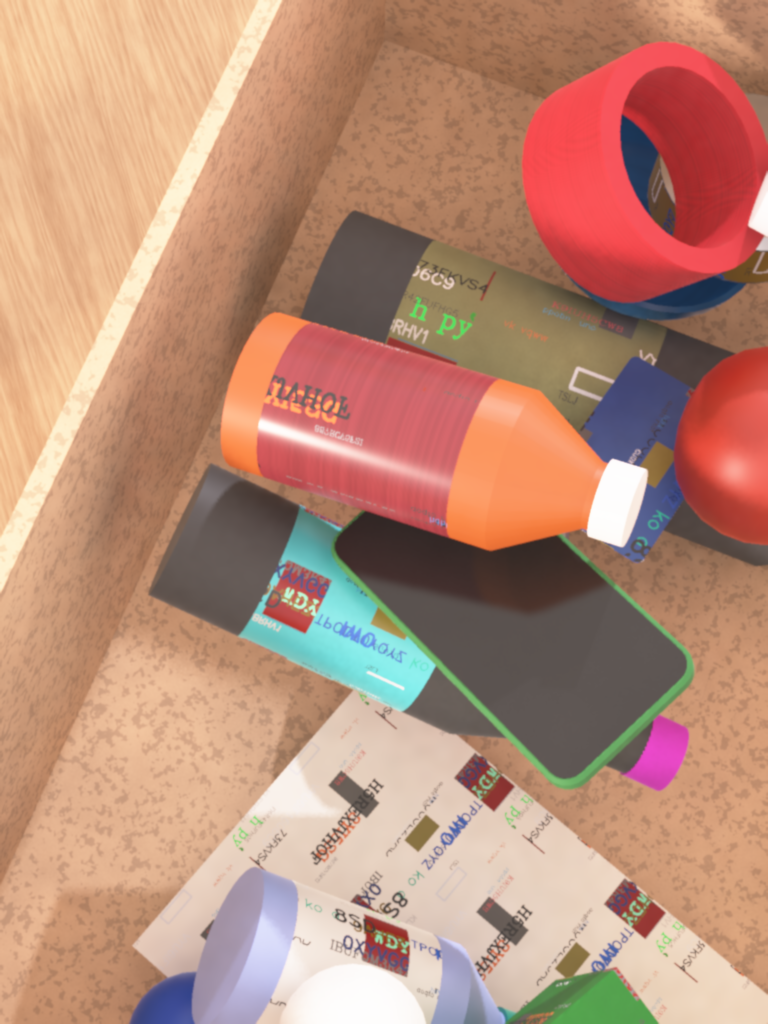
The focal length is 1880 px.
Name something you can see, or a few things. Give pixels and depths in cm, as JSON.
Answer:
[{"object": "bottle", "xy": [418, 440], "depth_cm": 68.7}]

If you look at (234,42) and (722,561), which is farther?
(234,42)

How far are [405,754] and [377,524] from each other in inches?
5.76

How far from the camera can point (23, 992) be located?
839mm

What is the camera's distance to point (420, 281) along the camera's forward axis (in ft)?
2.770

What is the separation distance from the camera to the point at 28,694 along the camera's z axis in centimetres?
76.5

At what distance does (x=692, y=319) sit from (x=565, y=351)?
0.126 meters

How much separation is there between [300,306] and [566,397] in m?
0.166

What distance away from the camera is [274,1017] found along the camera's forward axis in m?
0.730

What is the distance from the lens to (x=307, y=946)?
733 mm

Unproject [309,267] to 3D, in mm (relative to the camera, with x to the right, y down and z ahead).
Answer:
(-37, -122, 939)

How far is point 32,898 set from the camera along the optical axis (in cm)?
85.0

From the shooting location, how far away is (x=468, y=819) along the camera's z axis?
0.844m

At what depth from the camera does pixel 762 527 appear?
0.760 m

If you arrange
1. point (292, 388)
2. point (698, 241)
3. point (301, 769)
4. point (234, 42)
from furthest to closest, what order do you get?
point (234, 42), point (301, 769), point (698, 241), point (292, 388)

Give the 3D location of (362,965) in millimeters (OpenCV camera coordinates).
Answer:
(-8, 171, 711)

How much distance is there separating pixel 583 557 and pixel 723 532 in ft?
0.282
